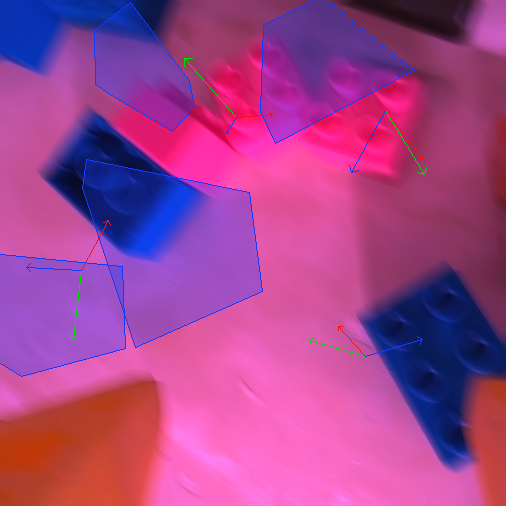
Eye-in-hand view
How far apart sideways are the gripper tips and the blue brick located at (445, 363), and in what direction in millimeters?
right 37 millimeters
